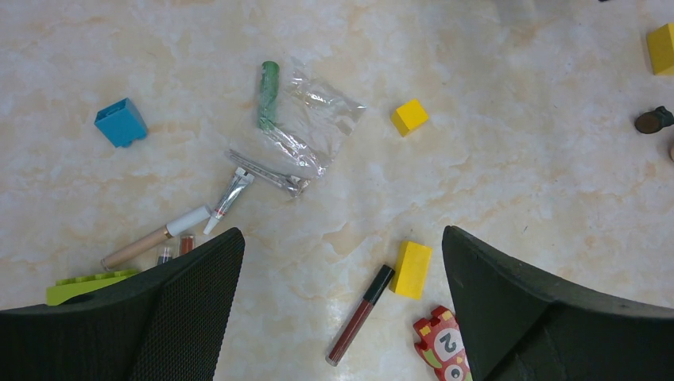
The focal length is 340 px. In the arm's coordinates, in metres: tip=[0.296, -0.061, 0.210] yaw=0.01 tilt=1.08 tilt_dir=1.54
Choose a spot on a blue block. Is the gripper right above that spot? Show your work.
Blue block: pixel (120, 123)
Spot straight below the gripper: (327, 250)
Error right in the picture ≈ -0.195 m
Error up in the picture ≈ 0.113 m
Picture right, in the arm's axes = (cos(yaw), sin(yaw)) = (cos(0.01), sin(0.01)) = (1.000, 0.010)
Picture up, in the arm's axes = (-sin(yaw), cos(yaw)) = (-0.010, 1.000)
Move = error right · picture right + error up · picture up = -0.195 · (1.000, 0.010) + 0.113 · (-0.010, 1.000) = (-0.196, 0.111) m
Goal = tip + move = (0.296, -0.061) + (-0.196, 0.111) = (0.100, 0.050) m
Length of the move = √((-0.196)² + 0.111²) = 0.225 m
Lined up (within 0.02 m)? 0.225 ≥ 0.02, so no
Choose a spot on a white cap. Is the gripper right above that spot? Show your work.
White cap: pixel (188, 220)
Spot straight below the gripper: (327, 250)
Error right in the picture ≈ -0.131 m
Error up in the picture ≈ 0.026 m
Picture right, in the arm's axes = (cos(yaw), sin(yaw)) = (cos(0.01), sin(0.01)) = (1.000, 0.010)
Picture up, in the arm's axes = (-sin(yaw), cos(yaw)) = (-0.010, 1.000)
Move = error right · picture right + error up · picture up = -0.131 · (1.000, 0.010) + 0.026 · (-0.010, 1.000) = (-0.131, 0.025) m
Goal = tip + move = (0.296, -0.061) + (-0.131, 0.025) = (0.165, -0.036) m
Length of the move = √((-0.131)² + 0.025²) = 0.133 m
Lined up (within 0.02 m)? 0.133 ≥ 0.02, so no
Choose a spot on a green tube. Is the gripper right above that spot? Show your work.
Green tube: pixel (270, 67)
Spot straight below the gripper: (327, 250)
Error right in the picture ≈ -0.061 m
Error up in the picture ≈ 0.180 m
Picture right, in the arm's axes = (cos(yaw), sin(yaw)) = (cos(0.01), sin(0.01)) = (1.000, 0.010)
Picture up, in the arm's axes = (-sin(yaw), cos(yaw)) = (-0.010, 1.000)
Move = error right · picture right + error up · picture up = -0.061 · (1.000, 0.010) + 0.180 · (-0.010, 1.000) = (-0.063, 0.179) m
Goal = tip + move = (0.296, -0.061) + (-0.063, 0.179) = (0.233, 0.118) m
Length of the move = √((-0.063)² + 0.179²) = 0.190 m
Lined up (within 0.02 m)? 0.190 ≥ 0.02, so no
